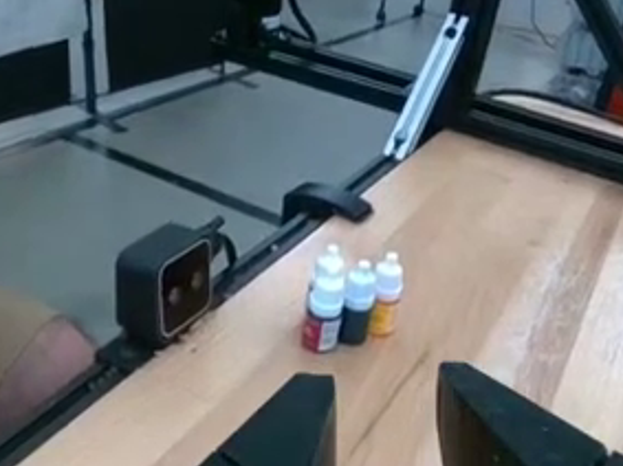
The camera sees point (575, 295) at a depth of 0.47 metres.
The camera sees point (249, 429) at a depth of 0.08 metres.
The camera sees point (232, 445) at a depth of 0.08 metres.
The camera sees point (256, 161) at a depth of 2.51 metres.
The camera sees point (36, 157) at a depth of 2.31 metres.
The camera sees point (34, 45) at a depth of 2.35 metres.
